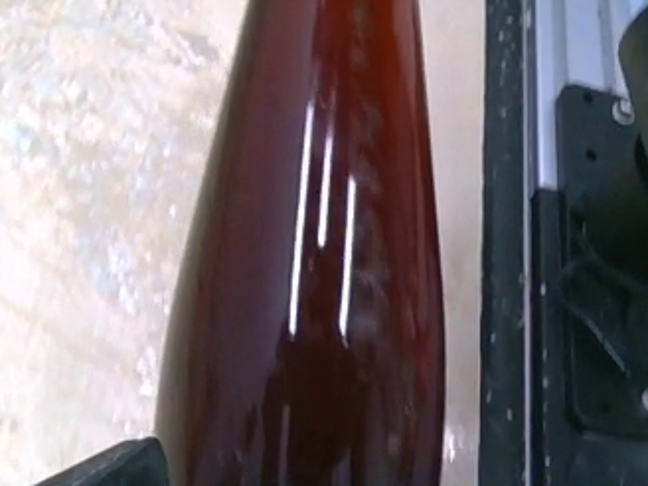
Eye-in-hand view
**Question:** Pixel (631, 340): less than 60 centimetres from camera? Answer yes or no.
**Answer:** yes

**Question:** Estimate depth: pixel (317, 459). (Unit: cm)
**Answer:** I'd estimate 16.4 centimetres.

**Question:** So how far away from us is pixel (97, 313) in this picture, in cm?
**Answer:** Looks like 34.5 centimetres.

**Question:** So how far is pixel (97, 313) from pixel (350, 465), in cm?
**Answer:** About 20.3 centimetres apart.

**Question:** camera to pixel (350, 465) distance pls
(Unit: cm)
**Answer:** Around 16.5 centimetres.

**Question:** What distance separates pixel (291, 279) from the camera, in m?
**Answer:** 0.170 metres.

